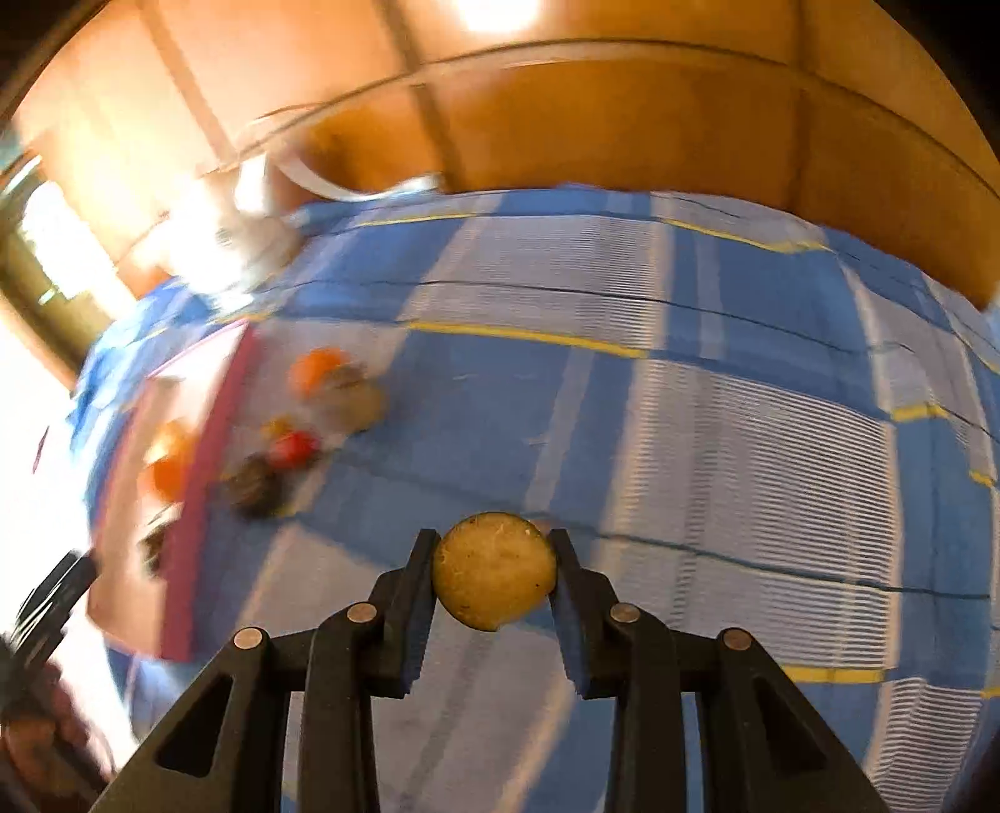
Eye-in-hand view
Say someone nudges the orange @ (317, 363) straight away from the middle of the picture. Would it slide right or left? -> left
Does the right side of the frame lie nearer to the orange @ (317, 363) than the left side does? -> no
If something moved straight from the lens to each object at the same pace, which trip, to the orange @ (317, 363) or the round yellow-brown fruit @ (494, 563), would be quicker? -> the round yellow-brown fruit
A curtain is raised over the photo from its bottom edge. Which of the orange @ (317, 363) or the round yellow-brown fruit @ (494, 563) gets covered first? -> the round yellow-brown fruit
